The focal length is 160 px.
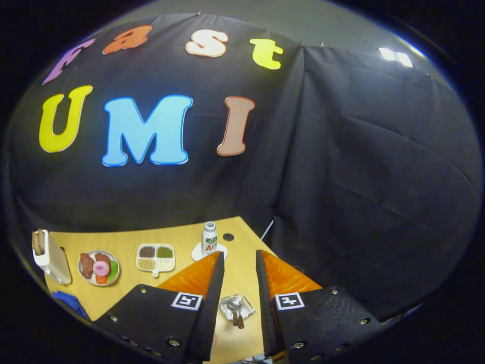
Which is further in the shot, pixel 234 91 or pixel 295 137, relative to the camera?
pixel 295 137

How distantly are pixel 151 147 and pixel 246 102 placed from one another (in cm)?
47.8

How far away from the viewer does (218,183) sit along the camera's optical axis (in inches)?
31.14

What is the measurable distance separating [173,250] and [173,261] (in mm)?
76

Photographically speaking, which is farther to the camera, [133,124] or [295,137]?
[295,137]

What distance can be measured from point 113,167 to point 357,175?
40.55 inches

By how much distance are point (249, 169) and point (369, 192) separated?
24.55 inches

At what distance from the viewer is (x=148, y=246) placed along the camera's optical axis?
1.735 feet

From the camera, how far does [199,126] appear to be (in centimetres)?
61.1

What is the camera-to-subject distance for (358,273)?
1.818 feet

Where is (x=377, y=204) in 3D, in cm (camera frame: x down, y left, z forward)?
(11.3, -60.8, 53.4)

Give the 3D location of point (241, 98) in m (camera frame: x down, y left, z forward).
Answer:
(-0.437, 0.007, 0.649)

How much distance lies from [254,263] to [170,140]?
674mm

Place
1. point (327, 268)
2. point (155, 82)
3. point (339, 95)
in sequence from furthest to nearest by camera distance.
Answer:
point (327, 268), point (339, 95), point (155, 82)

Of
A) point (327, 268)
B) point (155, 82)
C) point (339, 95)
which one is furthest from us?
point (327, 268)

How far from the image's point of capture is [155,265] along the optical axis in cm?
45.7

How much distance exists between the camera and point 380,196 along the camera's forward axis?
52.2cm

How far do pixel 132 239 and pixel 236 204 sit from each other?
603 mm

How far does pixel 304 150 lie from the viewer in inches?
32.34

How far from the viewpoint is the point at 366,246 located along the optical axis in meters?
0.558

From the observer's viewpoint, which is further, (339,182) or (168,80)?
(339,182)

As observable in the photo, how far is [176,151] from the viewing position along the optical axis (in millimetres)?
601

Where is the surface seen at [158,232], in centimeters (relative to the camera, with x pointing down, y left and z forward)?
(26.8, 39.5, 65.6)
